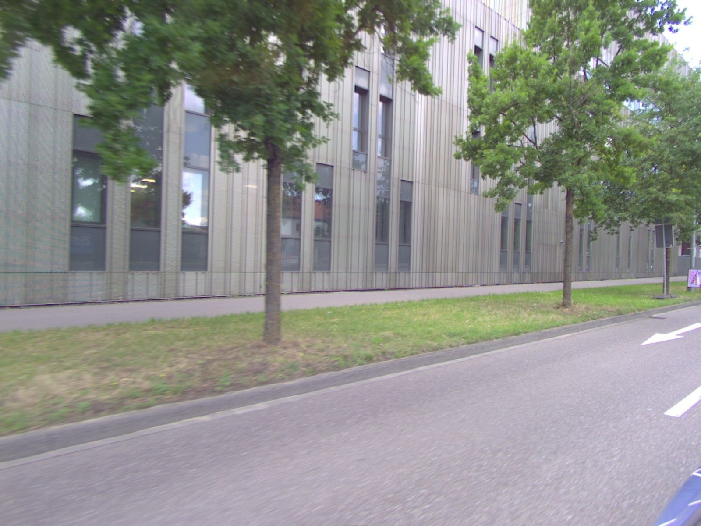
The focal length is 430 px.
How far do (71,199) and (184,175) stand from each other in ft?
9.14

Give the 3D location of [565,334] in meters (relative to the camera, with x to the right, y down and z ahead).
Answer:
(4.53, 1.45, 9.11)

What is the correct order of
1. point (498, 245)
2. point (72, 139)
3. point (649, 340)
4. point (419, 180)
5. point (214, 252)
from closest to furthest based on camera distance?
point (649, 340) < point (72, 139) < point (214, 252) < point (419, 180) < point (498, 245)

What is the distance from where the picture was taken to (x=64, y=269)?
1047 cm

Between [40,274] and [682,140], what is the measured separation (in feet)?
75.2

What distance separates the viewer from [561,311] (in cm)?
1162

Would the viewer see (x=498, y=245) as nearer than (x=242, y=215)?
No

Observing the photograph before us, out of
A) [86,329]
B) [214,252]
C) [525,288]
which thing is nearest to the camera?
[86,329]

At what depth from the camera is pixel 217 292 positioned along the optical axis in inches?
509

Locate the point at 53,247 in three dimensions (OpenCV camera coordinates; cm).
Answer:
(-696, -36, 1029)

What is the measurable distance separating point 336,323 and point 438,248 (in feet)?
37.5

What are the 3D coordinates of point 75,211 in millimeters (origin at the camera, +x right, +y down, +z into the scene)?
(-6759, -1220, 10785)

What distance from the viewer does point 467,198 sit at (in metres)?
20.6

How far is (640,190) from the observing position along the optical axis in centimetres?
1746

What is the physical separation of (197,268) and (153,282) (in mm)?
1254

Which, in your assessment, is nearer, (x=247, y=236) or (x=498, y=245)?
(x=247, y=236)

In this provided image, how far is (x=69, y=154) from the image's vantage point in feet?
34.3

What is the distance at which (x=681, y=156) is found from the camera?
16.6 metres

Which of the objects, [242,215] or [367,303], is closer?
[367,303]

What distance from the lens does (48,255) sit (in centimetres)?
1028

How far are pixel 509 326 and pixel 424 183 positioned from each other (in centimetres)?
1091

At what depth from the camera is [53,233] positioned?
1028 centimetres

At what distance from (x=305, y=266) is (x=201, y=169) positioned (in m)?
4.49
